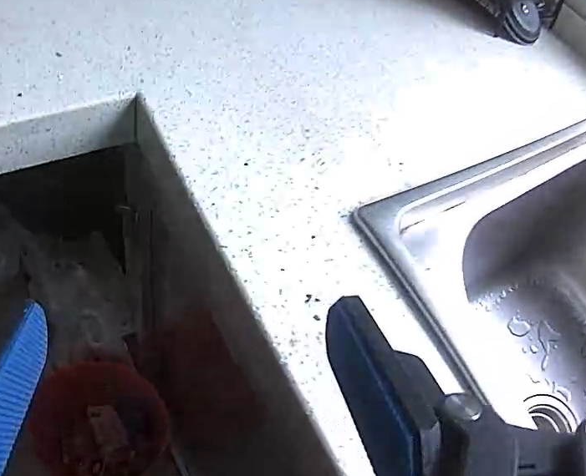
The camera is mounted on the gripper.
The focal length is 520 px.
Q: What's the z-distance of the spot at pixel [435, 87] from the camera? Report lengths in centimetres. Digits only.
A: 45.2
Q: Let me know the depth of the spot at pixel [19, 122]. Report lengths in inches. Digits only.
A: 12.6
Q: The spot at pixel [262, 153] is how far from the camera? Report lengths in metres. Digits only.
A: 0.351
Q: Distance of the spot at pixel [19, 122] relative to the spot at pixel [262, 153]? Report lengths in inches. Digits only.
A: 7.0
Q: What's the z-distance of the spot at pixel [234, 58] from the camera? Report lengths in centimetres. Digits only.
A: 41.2
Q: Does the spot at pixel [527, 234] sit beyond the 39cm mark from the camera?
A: Yes.
